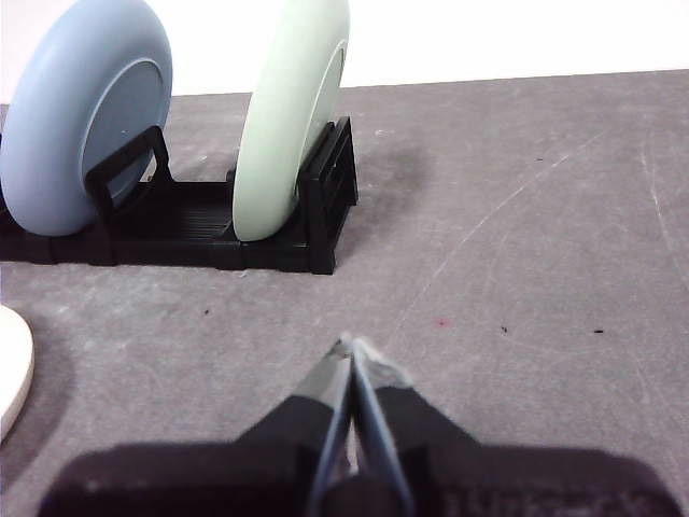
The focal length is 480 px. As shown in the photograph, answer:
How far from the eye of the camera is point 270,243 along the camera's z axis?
360 mm

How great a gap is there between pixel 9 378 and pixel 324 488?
0.271m

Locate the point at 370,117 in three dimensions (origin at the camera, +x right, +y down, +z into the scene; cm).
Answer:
(2.3, -18.0, 62.6)

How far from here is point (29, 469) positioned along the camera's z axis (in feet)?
0.808

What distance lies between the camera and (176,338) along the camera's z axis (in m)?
0.317

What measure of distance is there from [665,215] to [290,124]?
30.0cm

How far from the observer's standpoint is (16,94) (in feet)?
0.942

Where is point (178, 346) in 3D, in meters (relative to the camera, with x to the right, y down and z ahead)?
(-0.112, 0.057, 0.311)

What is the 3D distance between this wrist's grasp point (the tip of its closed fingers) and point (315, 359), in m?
0.163

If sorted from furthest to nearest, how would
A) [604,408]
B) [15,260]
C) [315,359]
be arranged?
[15,260], [315,359], [604,408]

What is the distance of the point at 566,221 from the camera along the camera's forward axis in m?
0.386

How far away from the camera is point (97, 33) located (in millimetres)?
310

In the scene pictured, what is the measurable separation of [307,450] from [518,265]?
12.07 inches

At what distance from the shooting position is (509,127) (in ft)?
1.820

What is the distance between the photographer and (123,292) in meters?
0.365

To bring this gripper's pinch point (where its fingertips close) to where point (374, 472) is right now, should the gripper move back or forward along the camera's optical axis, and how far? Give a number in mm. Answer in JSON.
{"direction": "back", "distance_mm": 40}

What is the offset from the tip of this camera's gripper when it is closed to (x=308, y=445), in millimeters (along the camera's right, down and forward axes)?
(-7, 4, -57)

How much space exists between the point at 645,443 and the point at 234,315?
0.246 meters

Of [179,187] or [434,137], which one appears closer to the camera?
[179,187]

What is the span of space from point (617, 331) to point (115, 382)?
11.73 inches

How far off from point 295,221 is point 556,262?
0.620ft

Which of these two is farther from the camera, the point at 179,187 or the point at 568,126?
the point at 568,126

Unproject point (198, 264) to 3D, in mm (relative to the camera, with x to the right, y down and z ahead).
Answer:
(-121, 6, 382)

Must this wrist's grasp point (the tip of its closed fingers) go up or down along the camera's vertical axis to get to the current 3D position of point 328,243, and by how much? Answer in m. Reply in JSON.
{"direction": "up", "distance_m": 0.035}

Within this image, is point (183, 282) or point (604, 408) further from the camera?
point (183, 282)

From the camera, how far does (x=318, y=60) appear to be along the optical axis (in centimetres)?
28.7

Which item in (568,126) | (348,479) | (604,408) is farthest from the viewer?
(568,126)
